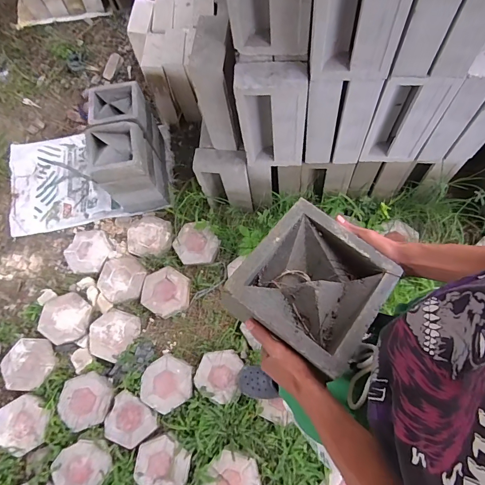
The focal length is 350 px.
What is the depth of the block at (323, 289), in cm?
51.9
